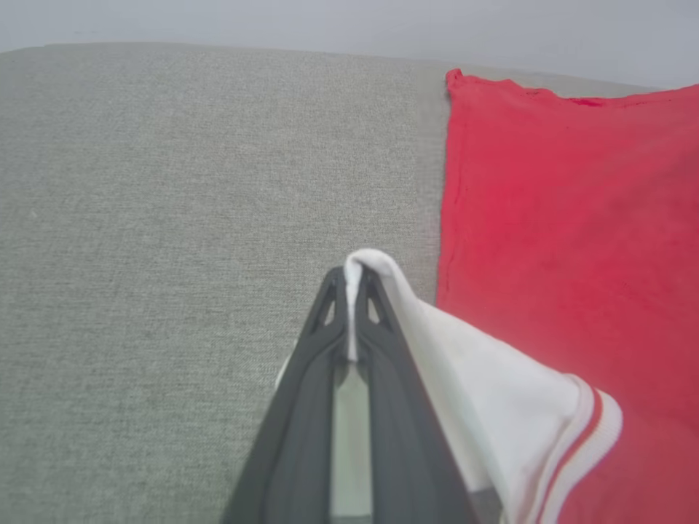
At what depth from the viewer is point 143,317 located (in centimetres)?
17.0

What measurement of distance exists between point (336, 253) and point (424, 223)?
0.189ft

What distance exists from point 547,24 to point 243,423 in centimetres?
65.1

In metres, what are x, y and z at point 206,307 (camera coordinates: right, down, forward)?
(-0.068, 0.022, 0.174)

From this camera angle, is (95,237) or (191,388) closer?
(191,388)

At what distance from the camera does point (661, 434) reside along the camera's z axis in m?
0.15

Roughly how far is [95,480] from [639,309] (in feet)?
0.88

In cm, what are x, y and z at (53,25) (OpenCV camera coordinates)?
(-42.6, -34.0, 49.6)

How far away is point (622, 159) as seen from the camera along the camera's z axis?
0.24m

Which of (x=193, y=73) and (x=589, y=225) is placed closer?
(x=589, y=225)

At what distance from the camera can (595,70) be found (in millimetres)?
557

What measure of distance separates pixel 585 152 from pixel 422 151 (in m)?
0.12

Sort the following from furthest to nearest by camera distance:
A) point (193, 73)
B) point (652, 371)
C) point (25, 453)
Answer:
point (193, 73), point (652, 371), point (25, 453)

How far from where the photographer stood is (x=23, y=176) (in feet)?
0.72

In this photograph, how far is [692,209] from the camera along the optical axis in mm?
223

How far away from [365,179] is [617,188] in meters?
0.17

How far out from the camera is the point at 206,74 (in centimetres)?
30.6

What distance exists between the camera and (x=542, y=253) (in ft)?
0.67

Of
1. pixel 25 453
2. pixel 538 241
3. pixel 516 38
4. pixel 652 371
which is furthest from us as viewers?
pixel 516 38

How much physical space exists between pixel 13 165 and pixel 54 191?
0.04 meters

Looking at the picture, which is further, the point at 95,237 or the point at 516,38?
the point at 516,38

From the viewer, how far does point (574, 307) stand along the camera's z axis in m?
0.18

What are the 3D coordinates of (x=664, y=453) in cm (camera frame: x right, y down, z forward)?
(13.5, 8.3, 14.2)
